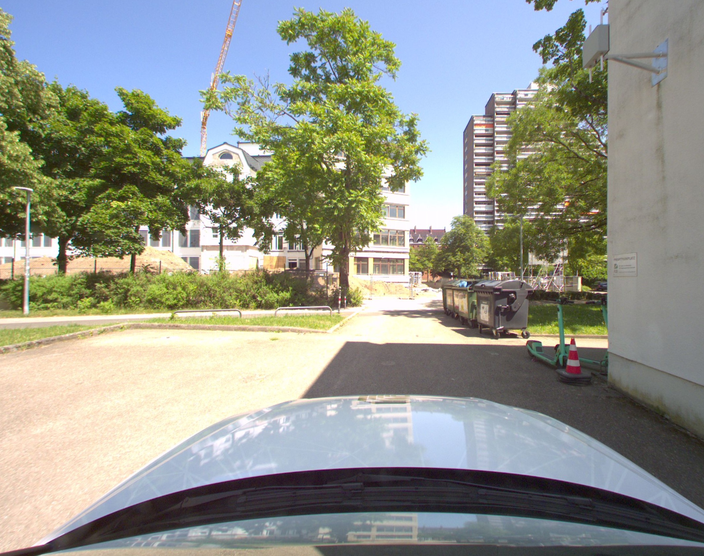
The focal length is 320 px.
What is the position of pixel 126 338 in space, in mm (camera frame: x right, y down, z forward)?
(-5608, 1495, 8605)

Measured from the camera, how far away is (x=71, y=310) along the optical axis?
46.9 feet

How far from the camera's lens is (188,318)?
1270cm

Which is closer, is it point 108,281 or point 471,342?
point 471,342

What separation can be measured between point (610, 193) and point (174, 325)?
1055 centimetres

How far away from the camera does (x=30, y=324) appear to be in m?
11.5

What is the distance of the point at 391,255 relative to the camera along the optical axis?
4635 cm

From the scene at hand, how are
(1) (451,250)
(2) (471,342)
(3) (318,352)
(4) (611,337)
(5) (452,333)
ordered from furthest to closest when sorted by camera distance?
(1) (451,250) → (5) (452,333) → (2) (471,342) → (3) (318,352) → (4) (611,337)

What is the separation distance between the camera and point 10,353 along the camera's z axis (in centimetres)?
670

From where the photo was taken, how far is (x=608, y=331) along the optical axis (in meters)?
3.98

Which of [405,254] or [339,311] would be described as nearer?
[339,311]

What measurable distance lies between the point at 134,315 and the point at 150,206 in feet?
16.7

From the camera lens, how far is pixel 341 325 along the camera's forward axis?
10.3m

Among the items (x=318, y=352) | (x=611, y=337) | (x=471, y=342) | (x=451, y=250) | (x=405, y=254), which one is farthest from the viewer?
(x=451, y=250)

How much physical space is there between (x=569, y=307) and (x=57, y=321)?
51.7 ft

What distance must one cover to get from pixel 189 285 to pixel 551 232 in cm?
1939

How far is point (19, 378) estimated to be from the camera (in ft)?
18.1

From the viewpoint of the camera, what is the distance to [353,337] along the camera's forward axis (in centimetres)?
827

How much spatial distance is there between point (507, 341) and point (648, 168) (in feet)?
16.4

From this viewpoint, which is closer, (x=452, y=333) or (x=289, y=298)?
(x=452, y=333)

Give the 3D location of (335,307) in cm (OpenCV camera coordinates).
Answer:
(-75, 146, 1617)

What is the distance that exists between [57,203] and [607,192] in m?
18.7

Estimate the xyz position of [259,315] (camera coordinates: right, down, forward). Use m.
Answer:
(-3.58, 1.49, 13.10)
